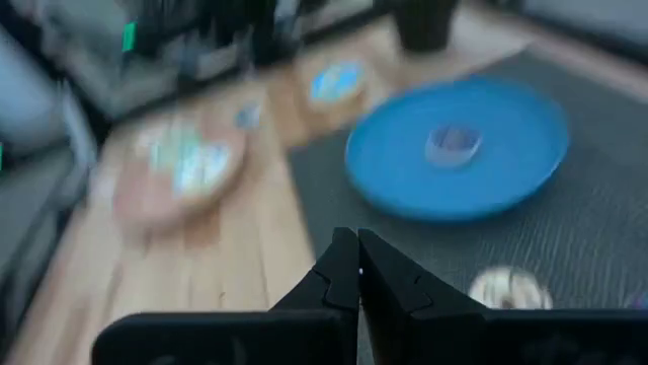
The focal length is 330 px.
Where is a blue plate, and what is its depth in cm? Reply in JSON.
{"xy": [432, 181], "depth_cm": 31.5}
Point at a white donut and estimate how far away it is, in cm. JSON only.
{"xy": [507, 289], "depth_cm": 23.2}
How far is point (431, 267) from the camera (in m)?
0.265
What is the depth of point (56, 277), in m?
0.388
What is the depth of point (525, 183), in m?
0.280
